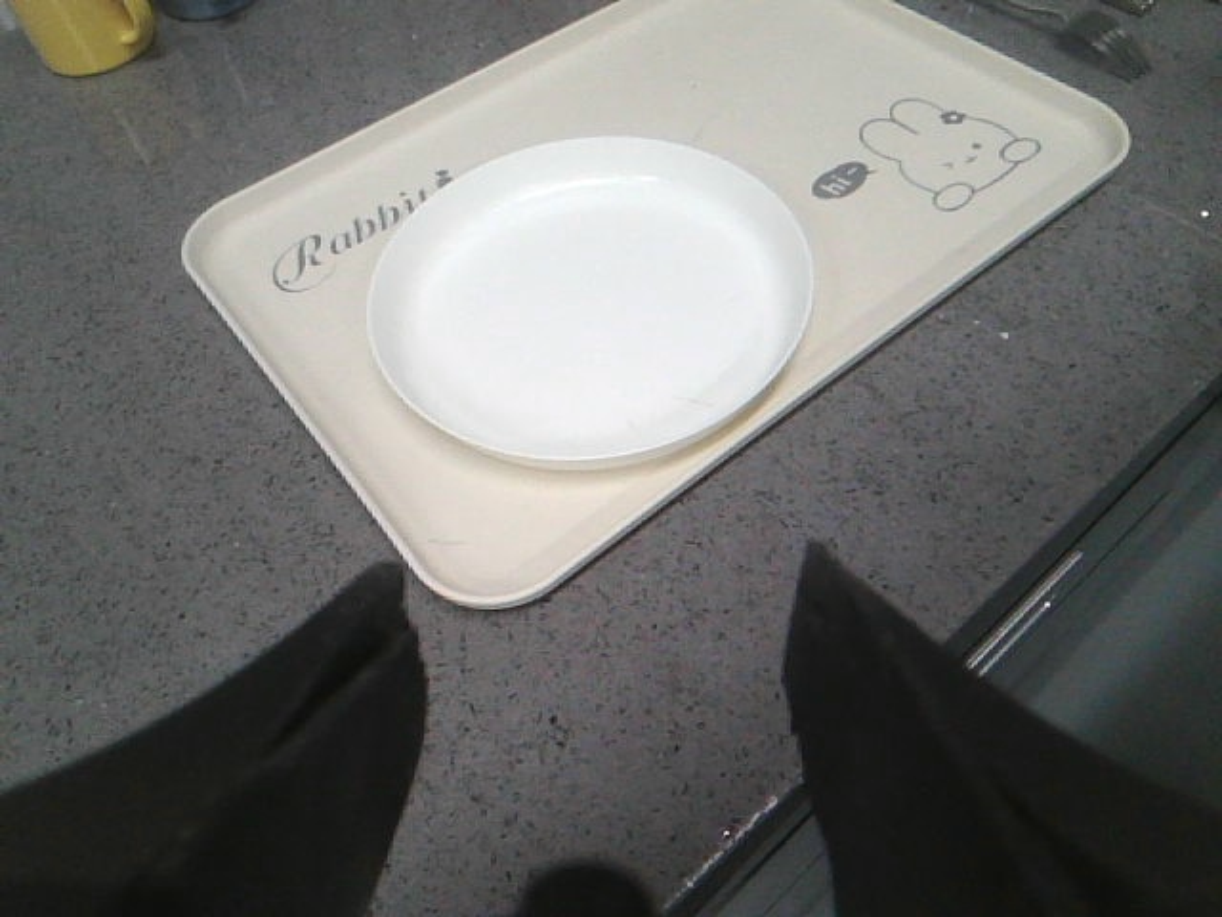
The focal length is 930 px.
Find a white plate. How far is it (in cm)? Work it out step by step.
Position in the image: (592, 297)
Edge pixels: (369, 302), (810, 302)
Size in the image = 810 - 369 = 441 px
Physical size ≈ 18.1 cm
Distance = focal length × physical size / size in the image = 930 × 18.1 / 441 = 38.2 cm
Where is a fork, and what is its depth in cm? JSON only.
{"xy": [1093, 29], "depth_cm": 48.9}
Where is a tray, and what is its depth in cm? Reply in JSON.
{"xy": [913, 148], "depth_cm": 44.4}
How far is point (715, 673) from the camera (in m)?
0.303
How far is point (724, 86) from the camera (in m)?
0.487
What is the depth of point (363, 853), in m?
0.095
